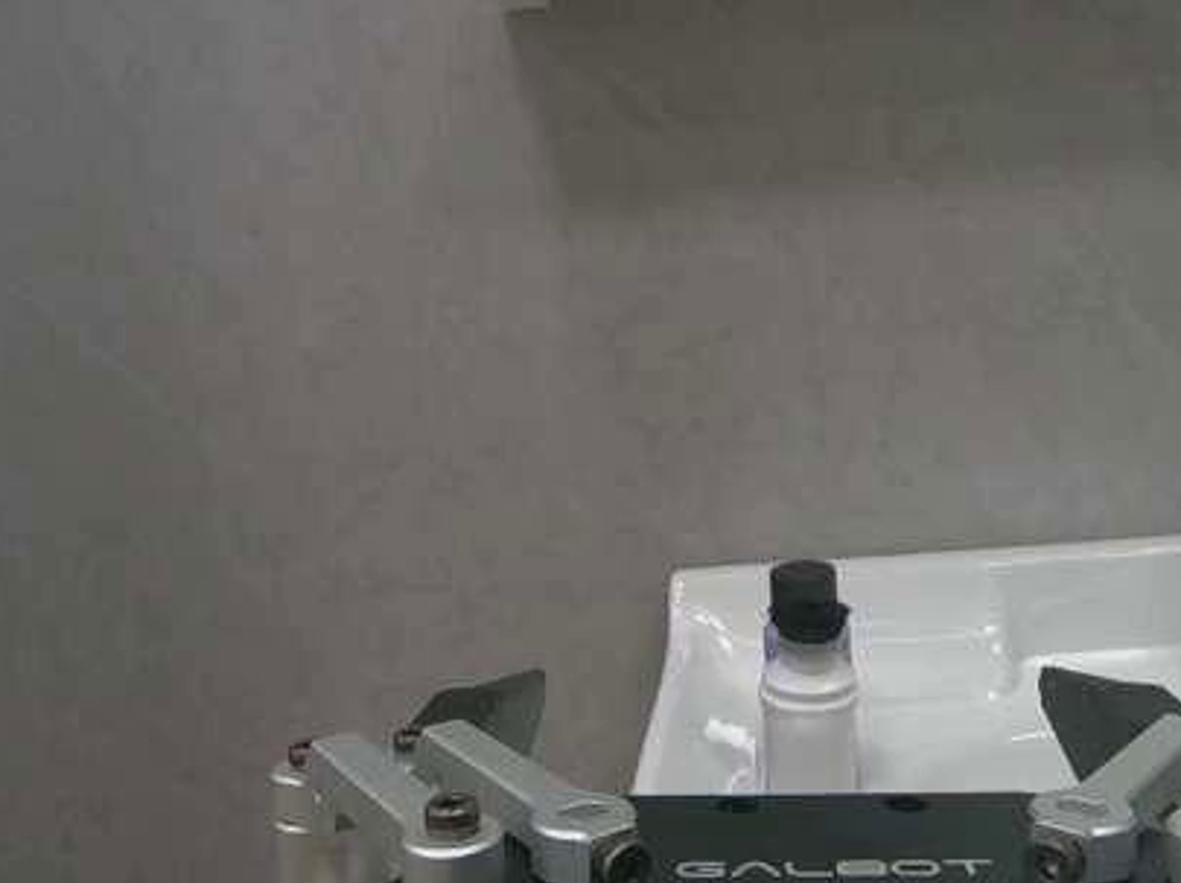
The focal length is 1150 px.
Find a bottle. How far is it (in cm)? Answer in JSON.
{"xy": [806, 692], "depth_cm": 44.2}
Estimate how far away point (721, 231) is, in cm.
72.7
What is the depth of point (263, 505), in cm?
77.2
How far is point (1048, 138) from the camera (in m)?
0.710
